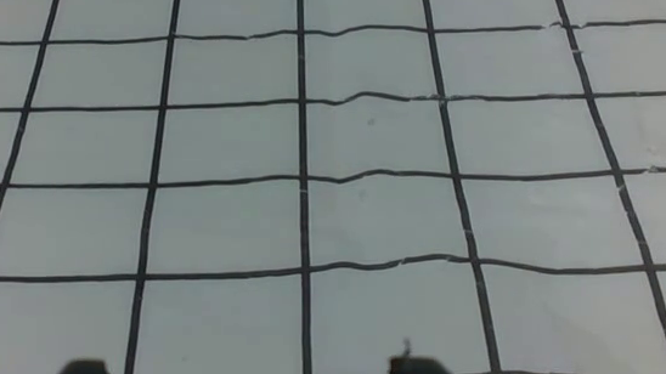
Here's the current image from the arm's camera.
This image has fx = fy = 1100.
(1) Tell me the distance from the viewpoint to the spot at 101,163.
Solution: 35.1 centimeters
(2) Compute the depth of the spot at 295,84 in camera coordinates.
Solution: 38.1 centimeters
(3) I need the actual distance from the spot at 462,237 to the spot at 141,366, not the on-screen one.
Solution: 10.2 centimeters
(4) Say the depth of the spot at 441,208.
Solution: 33.7 centimeters
